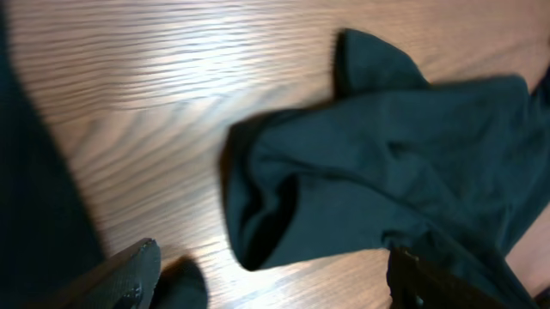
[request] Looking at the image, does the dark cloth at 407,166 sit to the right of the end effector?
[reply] yes
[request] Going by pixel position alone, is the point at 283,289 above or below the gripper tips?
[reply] below
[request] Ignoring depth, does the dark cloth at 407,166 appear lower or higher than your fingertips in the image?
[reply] higher
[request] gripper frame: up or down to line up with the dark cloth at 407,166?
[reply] down
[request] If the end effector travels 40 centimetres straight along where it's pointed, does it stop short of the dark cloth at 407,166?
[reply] no
